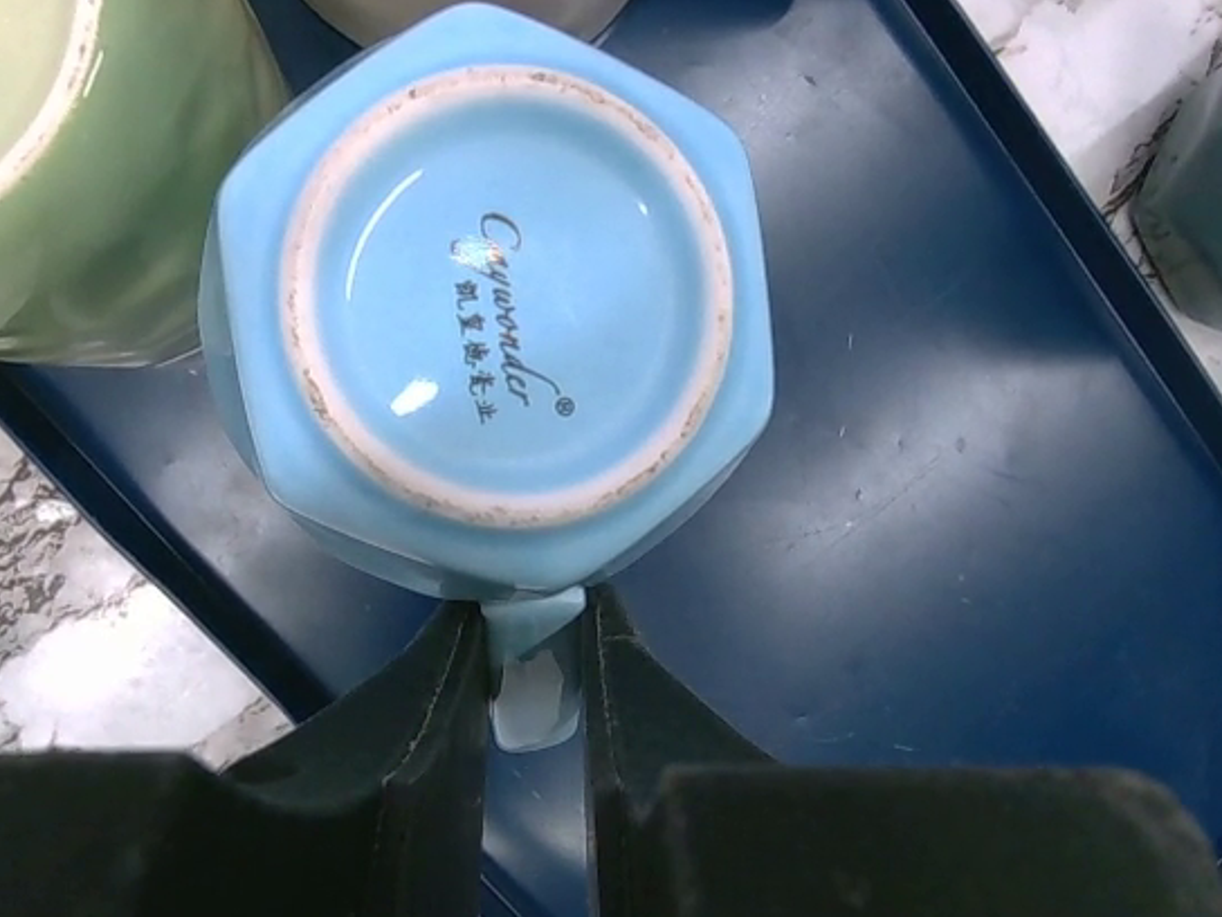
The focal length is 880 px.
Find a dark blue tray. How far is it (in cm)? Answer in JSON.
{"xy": [998, 542], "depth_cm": 22.1}
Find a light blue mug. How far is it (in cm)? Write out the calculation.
Pixel: (488, 311)
Endpoints: (223, 188), (708, 493)
Size in the image = sqrt((708 - 223)^2 + (493 - 188)^2) = 573 px
True size ≈ 6.0 cm
Depth = focal length * true size / size in the image = 880 * 6.0 / 573 = 9.2 cm
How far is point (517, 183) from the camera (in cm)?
9.1
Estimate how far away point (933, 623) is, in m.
0.22
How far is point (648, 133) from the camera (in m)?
0.09
